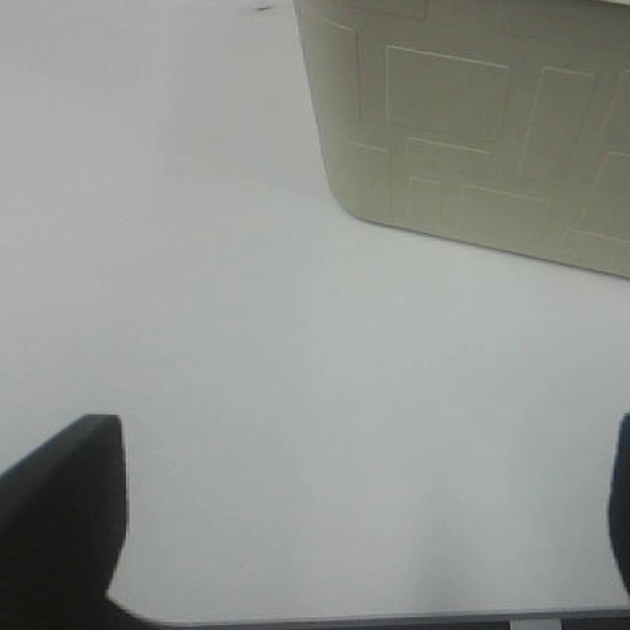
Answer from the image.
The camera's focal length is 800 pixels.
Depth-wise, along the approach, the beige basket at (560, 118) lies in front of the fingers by 6.3 inches.
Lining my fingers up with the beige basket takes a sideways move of 2.6 inches to the right.
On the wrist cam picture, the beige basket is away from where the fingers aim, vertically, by 0.9 inches up.
